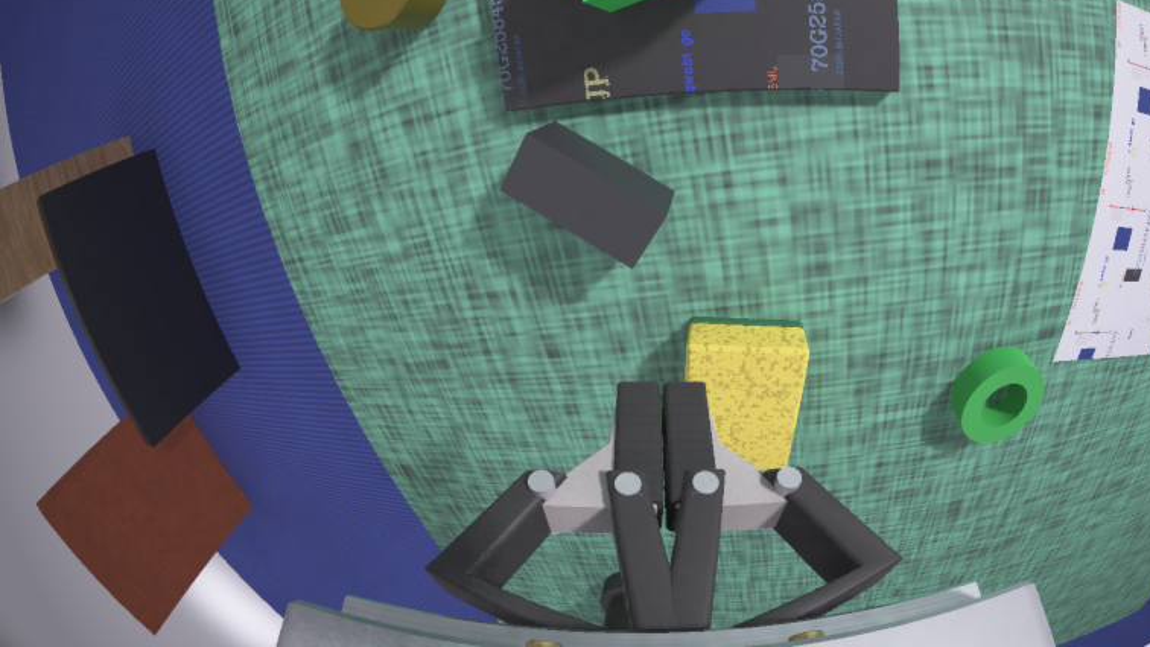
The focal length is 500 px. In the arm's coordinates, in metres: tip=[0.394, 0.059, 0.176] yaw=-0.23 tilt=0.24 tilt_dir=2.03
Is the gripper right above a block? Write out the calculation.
Block: at (587, 191)
Going straight down, the gripper lands at: (694, 212)
Offset right in the picture ≈ -0.040 m
Offset up in the picture ≈ 0.018 m
Picture right, in the arm's axes = (cos(yaw), sin(yaw)) = (cos(-0.23), sin(-0.23)) = (0.974, -0.228)
Picture up, in the arm's axes = (-sin(yaw), cos(yaw)) = (0.228, 0.974)
Move = offset right × picture right + offset up × picture up = -0.040 × (0.974, -0.228) + 0.018 × (0.228, 0.974) = (-0.035, 0.027) m
New position = tip + move = (0.394, 0.059) + (-0.035, 0.027) = (0.359, 0.086) m
Distance to move = √((-0.035)² + 0.027²) = 0.044 m
Lined up (within 0.02 m)? 0.044 ≥ 0.02, so no
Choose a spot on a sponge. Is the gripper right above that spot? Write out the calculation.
Sponge: at (750, 382)
Going straight down, the gripper lands at: (694, 212)
Offset right in the picture ≈ 0.032 m
Offset up in the picture ≈ -0.072 m
Picture right, in the arm's axes = (cos(yaw), sin(yaw)) = (cos(-0.23), sin(-0.23)) = (0.974, -0.228)
Picture up, in the arm's axes = (-sin(yaw), cos(yaw)) = (0.228, 0.974)
Move = offset right × picture right + offset up × picture up = 0.032 × (0.974, -0.228) + (-0.072) × (0.228, 0.974) = (0.015, -0.077) m
New position = tip + move = (0.394, 0.059) + (0.015, -0.077) = (0.409, -0.018) m
Distance to move = √(0.015² + (-0.077)²) = 0.078 m
Lined up (within 0.02 m)? 0.078 ≥ 0.02, so no
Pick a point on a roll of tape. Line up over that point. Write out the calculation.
Roll of tape: at (987, 379)
Going straight down, the gripper lands at: (694, 212)
Offset right in the picture ≈ 0.166 m
Offset up in the picture ≈ -0.071 m
Picture right, in the arm's axes = (cos(yaw), sin(yaw)) = (cos(-0.23), sin(-0.23)) = (0.974, -0.228)
Picture up, in the arm's axes = (-sin(yaw), cos(yaw)) = (0.228, 0.974)
Move = offset right × picture right + offset up × picture up = 0.166 × (0.974, -0.228) + (-0.071) × (0.228, 0.974) = (0.145, -0.107) m
New position = tip + move = (0.394, 0.059) + (0.145, -0.107) = (0.539, -0.048) m
Distance to move = √(0.145² + (-0.107)²) = 0.180 m
Lined up already (within 0.02 m)? 0.180 ≥ 0.02, so no
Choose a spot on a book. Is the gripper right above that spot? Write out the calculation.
Book: at (706, 28)
Going straight down, the gripper lands at: (694, 212)
Offset right in the picture ≈ 0.002 m
Offset up in the picture ≈ 0.083 m
Picture right, in the arm's axes = (cos(yaw), sin(yaw)) = (cos(-0.23), sin(-0.23)) = (0.974, -0.228)
Picture up, in the arm's axes = (-sin(yaw), cos(yaw)) = (0.228, 0.974)
Move = offset right × picture right + offset up × picture up = 0.002 × (0.974, -0.228) + 0.083 × (0.228, 0.974) = (0.021, 0.080) m
New position = tip + move = (0.394, 0.059) + (0.021, 0.080) = (0.415, 0.139) m
Distance to move = √(0.021² + 0.080²) = 0.083 m
Lined up (within 0.02 m)? 0.083 ≥ 0.02, so no
